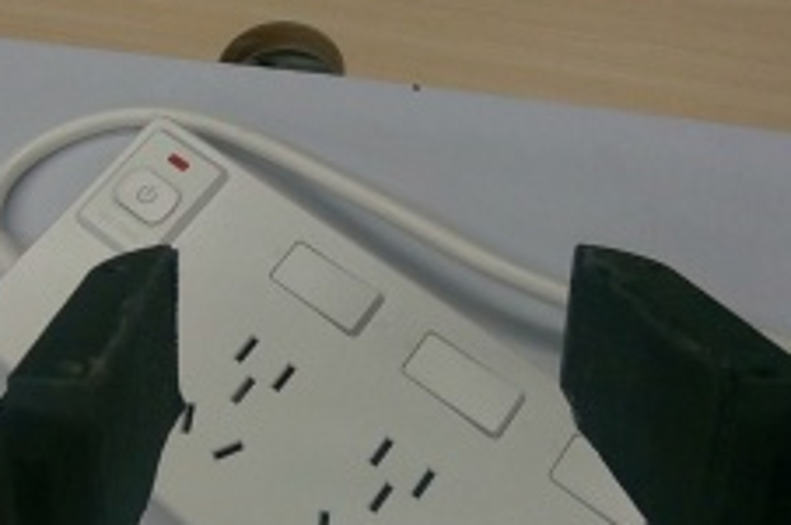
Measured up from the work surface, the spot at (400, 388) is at 1.0 in.
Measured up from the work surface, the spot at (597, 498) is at 1.0 in.
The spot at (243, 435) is 1.0 in above the work surface.
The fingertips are 4.5 in off the work surface.
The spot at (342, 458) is 1.0 in above the work surface.
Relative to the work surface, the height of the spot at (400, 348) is 1.0 in.
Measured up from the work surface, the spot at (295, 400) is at 1.0 in.
